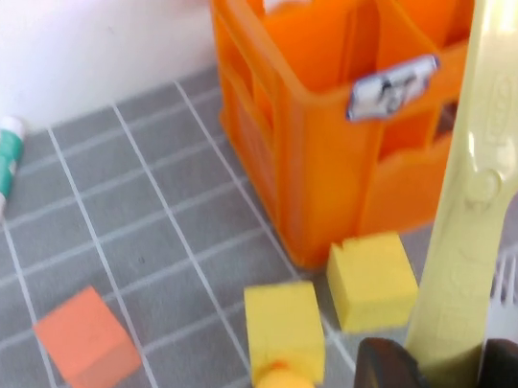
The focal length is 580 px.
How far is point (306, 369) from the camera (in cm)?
29.3
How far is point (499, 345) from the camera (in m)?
0.107
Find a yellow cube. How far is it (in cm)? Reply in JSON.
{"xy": [283, 315], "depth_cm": 29.7}
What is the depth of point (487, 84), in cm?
10.3
